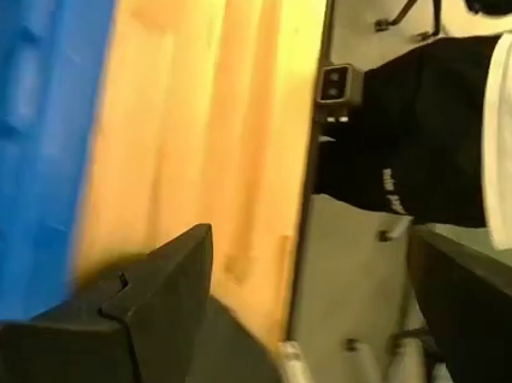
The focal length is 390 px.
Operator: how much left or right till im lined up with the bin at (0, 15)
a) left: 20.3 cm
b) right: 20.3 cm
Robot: a
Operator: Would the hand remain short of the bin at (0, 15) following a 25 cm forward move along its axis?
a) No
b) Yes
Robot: a
